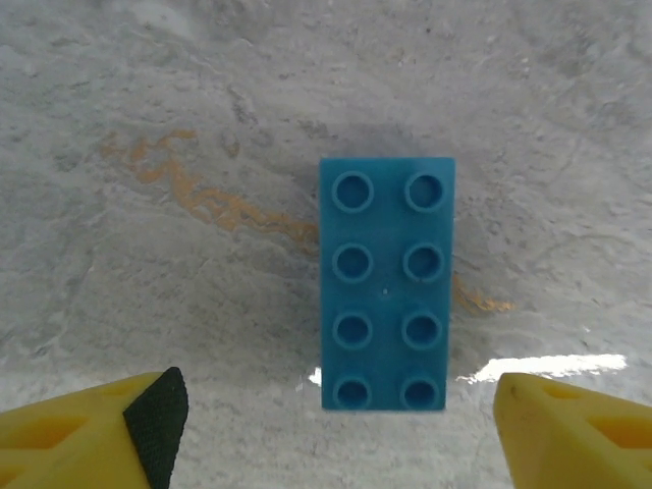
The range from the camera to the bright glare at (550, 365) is 0.117 metres.
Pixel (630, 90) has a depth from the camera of 0.105 metres.
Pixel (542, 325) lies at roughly 0.116 metres from the camera.
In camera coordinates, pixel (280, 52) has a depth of 0.107 metres.
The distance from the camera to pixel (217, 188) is 0.113 metres.
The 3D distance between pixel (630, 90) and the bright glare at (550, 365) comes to 0.079 metres.
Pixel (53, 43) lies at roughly 0.108 metres from the camera.
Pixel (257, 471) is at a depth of 0.126 metres.
